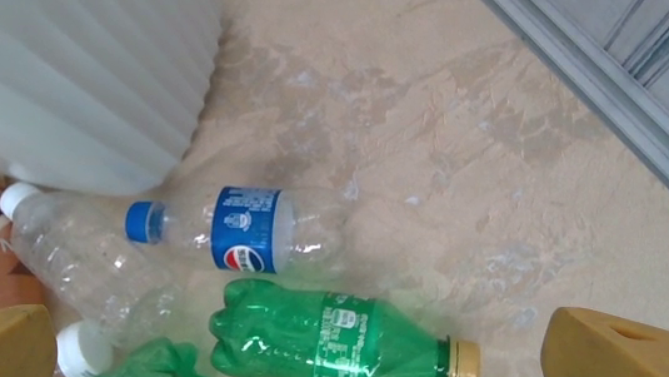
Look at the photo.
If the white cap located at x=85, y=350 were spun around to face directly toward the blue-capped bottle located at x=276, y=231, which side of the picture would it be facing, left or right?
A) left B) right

B

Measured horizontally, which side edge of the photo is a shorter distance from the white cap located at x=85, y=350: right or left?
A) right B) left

B

